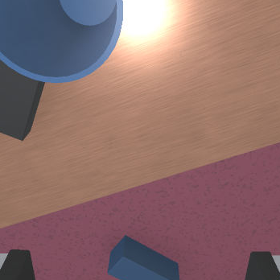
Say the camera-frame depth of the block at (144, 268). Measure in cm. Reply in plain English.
The block at (144, 268) has a depth from the camera of 33.7 centimetres.
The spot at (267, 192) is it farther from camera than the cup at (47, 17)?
Yes
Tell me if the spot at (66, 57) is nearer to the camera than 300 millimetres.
Yes
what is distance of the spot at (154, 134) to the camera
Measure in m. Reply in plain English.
The estimated depth of the spot at (154, 134) from the camera is 0.307 metres.
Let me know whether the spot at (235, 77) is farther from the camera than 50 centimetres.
No
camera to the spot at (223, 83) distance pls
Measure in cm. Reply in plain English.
The estimated depth of the spot at (223, 83) from the camera is 28.4 centimetres.
